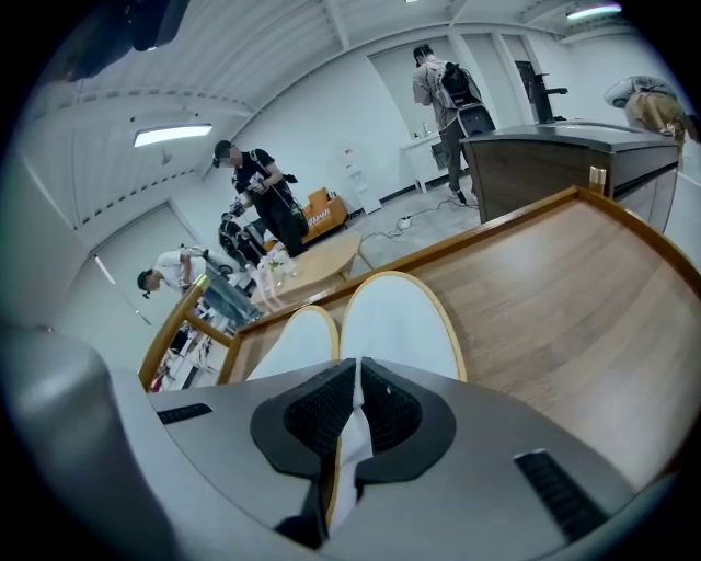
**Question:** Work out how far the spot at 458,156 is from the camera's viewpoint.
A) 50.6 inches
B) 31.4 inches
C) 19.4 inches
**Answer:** A

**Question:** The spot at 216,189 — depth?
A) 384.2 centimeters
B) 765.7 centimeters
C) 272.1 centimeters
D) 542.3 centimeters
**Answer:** C

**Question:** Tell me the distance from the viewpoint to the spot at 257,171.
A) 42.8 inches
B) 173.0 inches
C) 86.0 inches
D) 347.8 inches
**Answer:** A

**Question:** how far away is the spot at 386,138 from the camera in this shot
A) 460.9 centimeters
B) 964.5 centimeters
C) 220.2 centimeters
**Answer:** C

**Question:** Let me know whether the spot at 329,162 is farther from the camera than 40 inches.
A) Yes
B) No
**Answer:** A

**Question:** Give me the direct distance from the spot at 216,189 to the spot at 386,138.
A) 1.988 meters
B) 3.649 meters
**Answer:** B

